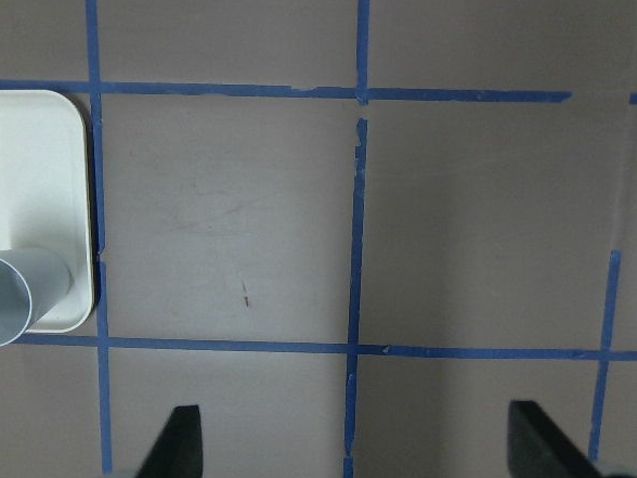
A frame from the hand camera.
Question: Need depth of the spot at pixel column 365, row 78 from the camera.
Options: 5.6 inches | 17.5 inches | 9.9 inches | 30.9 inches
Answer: 17.5 inches

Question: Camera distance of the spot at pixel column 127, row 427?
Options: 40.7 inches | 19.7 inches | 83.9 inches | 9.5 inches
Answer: 19.7 inches

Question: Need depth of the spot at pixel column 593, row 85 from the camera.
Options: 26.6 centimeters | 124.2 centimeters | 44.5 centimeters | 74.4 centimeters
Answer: 44.5 centimeters

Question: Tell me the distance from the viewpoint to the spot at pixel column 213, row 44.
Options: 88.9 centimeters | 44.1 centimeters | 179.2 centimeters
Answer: 44.1 centimeters

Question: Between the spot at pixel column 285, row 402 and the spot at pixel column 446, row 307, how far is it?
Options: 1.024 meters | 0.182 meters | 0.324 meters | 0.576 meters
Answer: 0.182 meters

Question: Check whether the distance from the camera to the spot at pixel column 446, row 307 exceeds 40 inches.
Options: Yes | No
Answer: No

